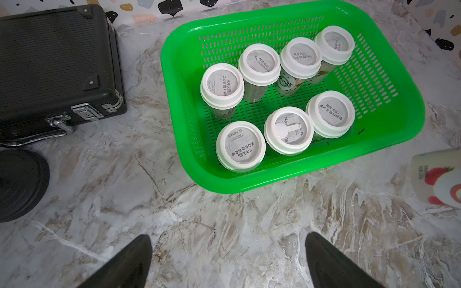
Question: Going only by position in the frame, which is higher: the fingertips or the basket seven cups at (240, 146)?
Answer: the basket seven cups at (240, 146)

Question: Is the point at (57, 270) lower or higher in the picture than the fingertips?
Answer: lower

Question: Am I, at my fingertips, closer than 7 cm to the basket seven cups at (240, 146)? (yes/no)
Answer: no

